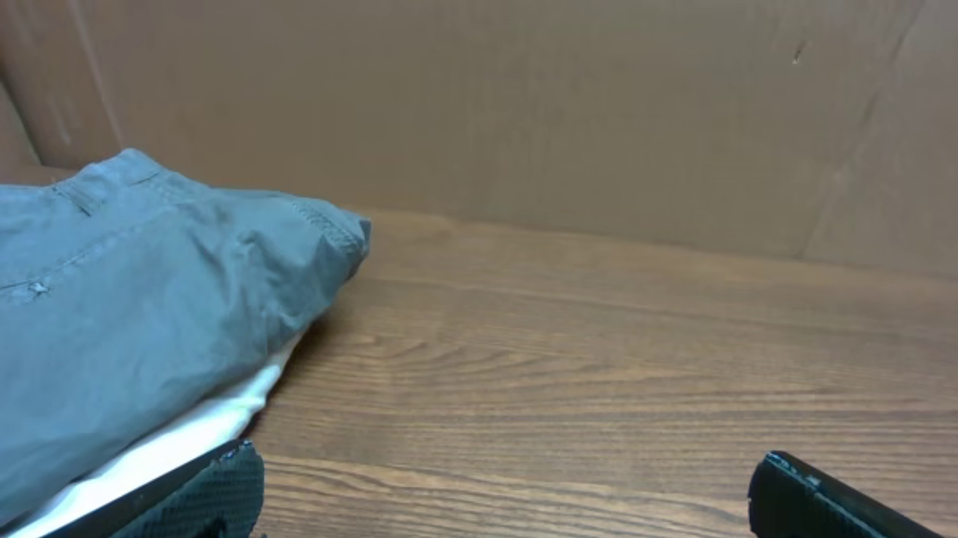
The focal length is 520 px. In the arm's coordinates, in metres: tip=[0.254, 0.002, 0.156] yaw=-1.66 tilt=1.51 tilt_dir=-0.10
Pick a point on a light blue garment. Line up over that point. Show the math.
Light blue garment: at (167, 272)
Where the gripper would land: below the image
Offset right in the image ≈ -0.180 m
Offset up in the image ≈ 0.185 m
Image right, in the arm's axes = (cos(yaw), sin(yaw)) = (cos(-1.66), sin(-1.66)) = (-0.089, -0.996)
Image up, in the arm's axes = (-sin(yaw), cos(yaw)) = (0.996, -0.089)
Move = offset right × image right + offset up × image up = -0.180 × (-0.089, -0.996) + 0.185 × (0.996, -0.089) = (0.200, 0.163) m
Goal = tip + move = (0.254, 0.002) + (0.200, 0.163) = (0.454, 0.165) m
Length of the move = √(0.200² + 0.163²) = 0.258 m
Lined up before moving (within 0.02 m)? 0.258 ≥ 0.02, so no
